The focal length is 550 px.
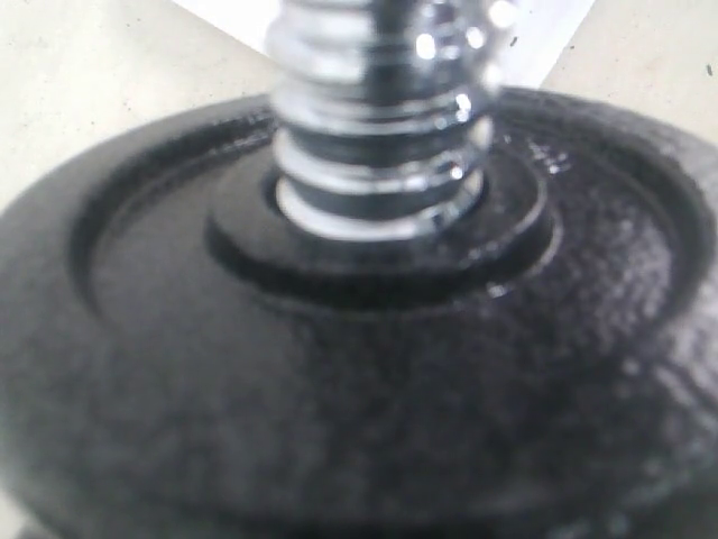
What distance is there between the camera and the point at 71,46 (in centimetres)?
28.5

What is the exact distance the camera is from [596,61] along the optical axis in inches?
9.39

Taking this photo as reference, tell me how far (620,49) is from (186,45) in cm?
20.0

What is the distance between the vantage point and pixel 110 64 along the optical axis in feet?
0.921

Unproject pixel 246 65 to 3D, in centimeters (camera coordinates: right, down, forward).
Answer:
(-5.3, -8.6, 26.7)

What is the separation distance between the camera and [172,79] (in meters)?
0.274

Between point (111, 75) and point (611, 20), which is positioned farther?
point (111, 75)

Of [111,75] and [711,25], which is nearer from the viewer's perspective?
[711,25]

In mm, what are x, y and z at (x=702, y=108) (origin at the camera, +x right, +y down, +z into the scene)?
(143, -56, 231)

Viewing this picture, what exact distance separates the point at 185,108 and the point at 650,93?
210 mm

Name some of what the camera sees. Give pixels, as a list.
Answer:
- dumbbell bar [383,125]

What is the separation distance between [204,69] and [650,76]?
201 millimetres

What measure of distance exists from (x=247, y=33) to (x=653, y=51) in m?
0.180

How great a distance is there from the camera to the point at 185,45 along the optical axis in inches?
10.78

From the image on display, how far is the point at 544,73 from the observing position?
0.239 m

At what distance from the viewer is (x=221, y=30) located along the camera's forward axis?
0.271 meters

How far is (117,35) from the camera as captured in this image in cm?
28.1
